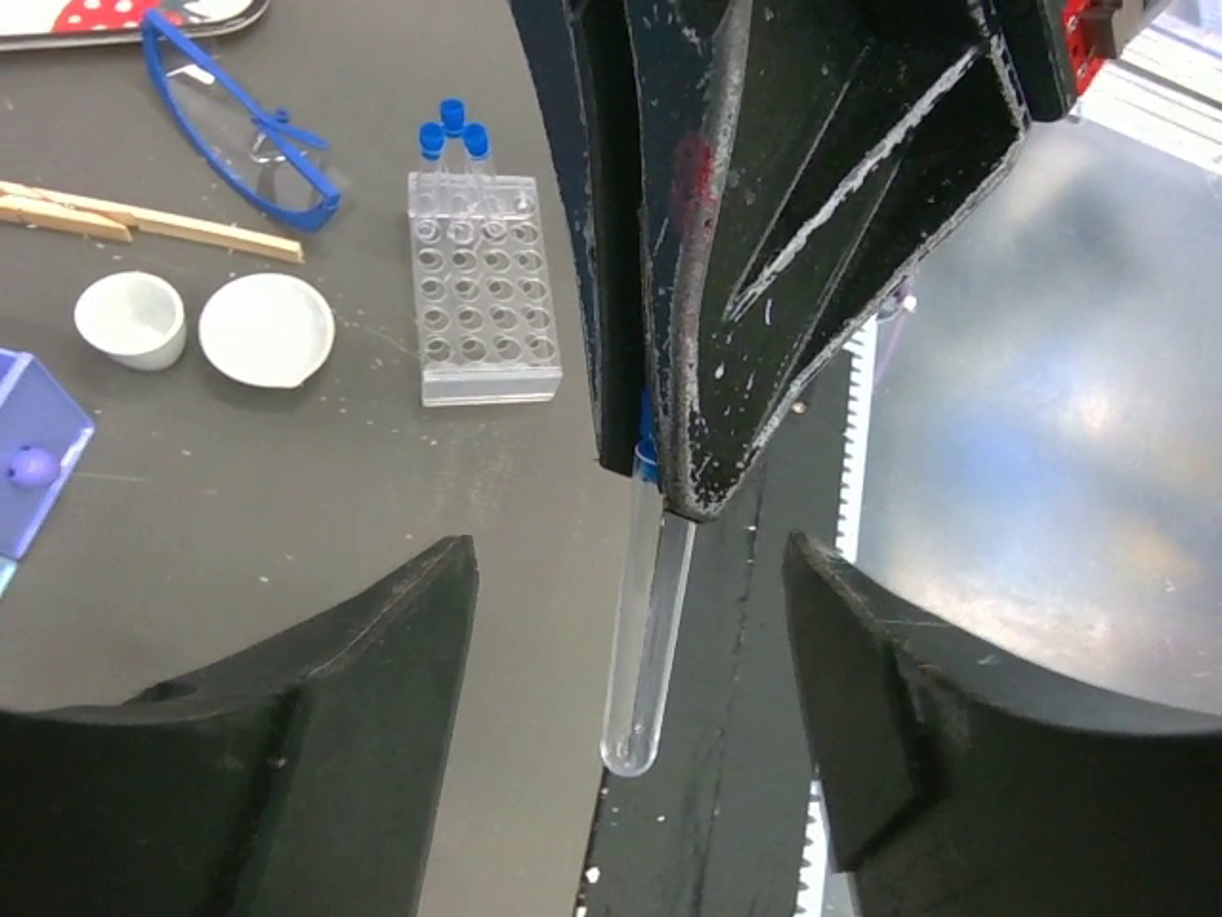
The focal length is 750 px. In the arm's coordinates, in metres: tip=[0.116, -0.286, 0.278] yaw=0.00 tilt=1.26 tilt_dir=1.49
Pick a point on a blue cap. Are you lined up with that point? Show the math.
Blue cap: at (451, 106)
Where the gripper would land if lowered straight down: (625, 555)
Error right in the picture ≈ -0.055 m
Error up in the picture ≈ 0.282 m
Picture right, in the arm's axes = (cos(yaw), sin(yaw)) = (cos(0.00), sin(0.00)) = (1.000, 0.000)
Picture up, in the arm's axes = (-sin(yaw), cos(yaw)) = (0.000, 1.000)
Move = error right × picture right + error up × picture up = -0.055 × (1.000, 0.000) + 0.282 × (0.000, 1.000) = (-0.055, 0.282) m
Goal = tip + move = (0.116, -0.286) + (-0.055, 0.282) = (0.061, -0.004) m
Length of the move = √((-0.055)² + 0.282²) = 0.287 m
Lined up (within 0.02 m)? 0.287 ≥ 0.02, so no
